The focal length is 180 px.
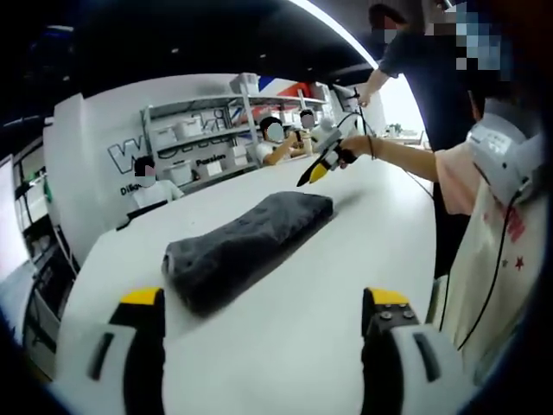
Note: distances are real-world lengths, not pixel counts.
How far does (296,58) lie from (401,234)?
431.8 centimetres

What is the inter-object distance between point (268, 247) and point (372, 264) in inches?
6.26

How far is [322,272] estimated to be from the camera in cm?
24.0

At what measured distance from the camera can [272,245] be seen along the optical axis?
0.279 m

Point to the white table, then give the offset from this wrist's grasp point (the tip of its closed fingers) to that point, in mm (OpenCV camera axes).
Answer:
(354, 251), offset (132, 17, 137)

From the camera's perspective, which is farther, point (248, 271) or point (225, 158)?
point (225, 158)

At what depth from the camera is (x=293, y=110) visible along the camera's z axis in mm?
3727

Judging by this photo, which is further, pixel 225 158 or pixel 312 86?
pixel 312 86

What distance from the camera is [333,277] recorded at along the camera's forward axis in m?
0.223

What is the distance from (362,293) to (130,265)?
21.71 inches

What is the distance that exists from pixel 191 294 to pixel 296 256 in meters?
0.175

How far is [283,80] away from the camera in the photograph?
12.114ft

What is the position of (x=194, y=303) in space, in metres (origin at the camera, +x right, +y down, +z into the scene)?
(-0.102, 0.124, 0.201)

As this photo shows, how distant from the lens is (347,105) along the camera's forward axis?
178.6 cm

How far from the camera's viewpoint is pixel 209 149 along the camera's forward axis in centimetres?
271.6

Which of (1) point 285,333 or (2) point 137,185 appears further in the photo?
(2) point 137,185

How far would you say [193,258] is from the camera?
0.743ft

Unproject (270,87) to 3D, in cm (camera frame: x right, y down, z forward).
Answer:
(-5.9, -272.8, 346.5)

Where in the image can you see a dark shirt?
(432, 78)

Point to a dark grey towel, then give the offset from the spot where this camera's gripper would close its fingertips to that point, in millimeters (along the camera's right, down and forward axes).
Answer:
[242, 249], offset (-40, 7, 125)
